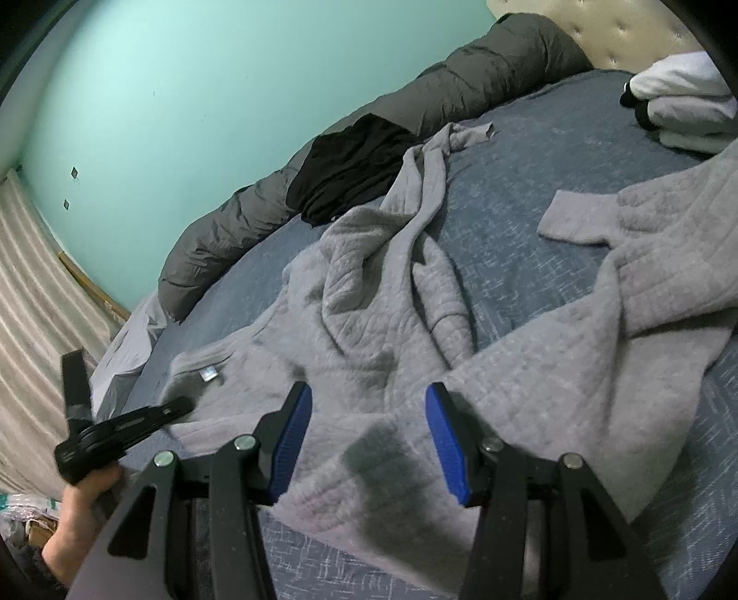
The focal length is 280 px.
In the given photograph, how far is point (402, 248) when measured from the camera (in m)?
0.279

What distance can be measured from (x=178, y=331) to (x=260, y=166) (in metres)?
0.726

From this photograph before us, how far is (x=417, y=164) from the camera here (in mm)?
479

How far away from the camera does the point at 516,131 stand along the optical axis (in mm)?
404

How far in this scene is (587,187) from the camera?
0.216 meters

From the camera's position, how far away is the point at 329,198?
59.2 centimetres

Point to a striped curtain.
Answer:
(32, 314)

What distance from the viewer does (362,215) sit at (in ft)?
1.018

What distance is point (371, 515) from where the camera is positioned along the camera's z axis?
10.5 cm

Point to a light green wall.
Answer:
[194, 101]

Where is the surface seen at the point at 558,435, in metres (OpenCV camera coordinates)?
(0.074, 0.047, 0.085)

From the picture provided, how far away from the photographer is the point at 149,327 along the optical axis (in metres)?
1.018

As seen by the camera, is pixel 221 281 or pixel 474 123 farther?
pixel 221 281

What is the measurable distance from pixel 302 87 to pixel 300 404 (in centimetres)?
115.3

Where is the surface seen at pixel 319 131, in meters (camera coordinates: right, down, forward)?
(-0.190, -0.710, 0.908)

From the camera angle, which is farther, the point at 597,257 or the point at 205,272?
the point at 205,272

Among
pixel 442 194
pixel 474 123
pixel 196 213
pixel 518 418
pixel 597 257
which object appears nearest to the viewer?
pixel 518 418

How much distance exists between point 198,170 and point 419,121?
38.62 inches

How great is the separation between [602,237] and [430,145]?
0.439 m
